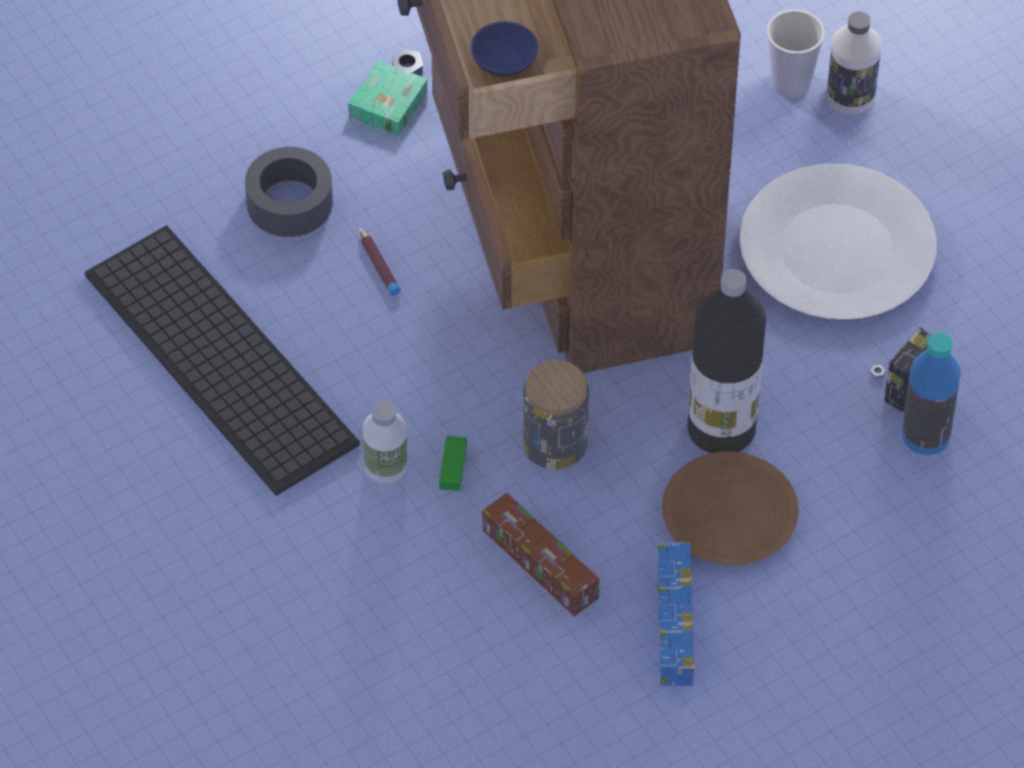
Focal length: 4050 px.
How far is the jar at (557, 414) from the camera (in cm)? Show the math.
True size ≈ 8.1 cm
Endpoints: (523, 414), (588, 414)
Size in pixels = 588 - 523 = 65 px
Distance = focal length * true size / size in pixels = 4050 * 8.1 / 65 = 504.7 cm
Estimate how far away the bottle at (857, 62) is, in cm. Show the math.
True size ≈ 6.4 cm
Endpoints: (830, 59), (878, 65)
Size in pixels = sqrt((878 - 830)^2 + (65 - 59)^2) = 48 px
Distance = focal length * true size / size in pixels = 4050 * 6.4 / 48 = 540.0 cm
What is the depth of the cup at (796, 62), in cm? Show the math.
True size ≈ 11.8 cm
Endpoints: (796, 10), (796, 97)
Size in pixels = 97 - 10 = 87 px
Distance = focal length * true size / size in pixels = 4050 * 11.8 / 87 = 549.3 cm
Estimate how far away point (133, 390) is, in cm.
518.5
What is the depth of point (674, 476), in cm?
509.3
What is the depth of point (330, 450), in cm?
511.5
